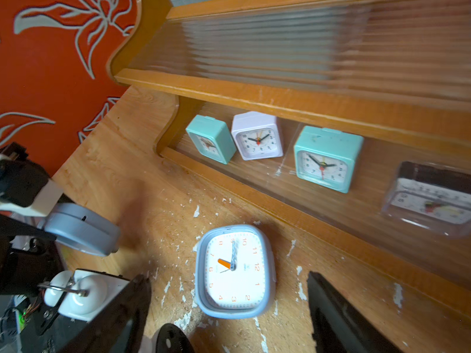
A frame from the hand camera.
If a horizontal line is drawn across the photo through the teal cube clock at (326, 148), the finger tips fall below it.
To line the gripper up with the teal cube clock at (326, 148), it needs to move 10.0 cm to the right.
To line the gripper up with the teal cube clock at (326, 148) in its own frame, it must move 1.7 cm up.
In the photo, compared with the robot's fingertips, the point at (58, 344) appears lower.
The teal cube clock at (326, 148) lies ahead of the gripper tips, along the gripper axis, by 12.9 cm.
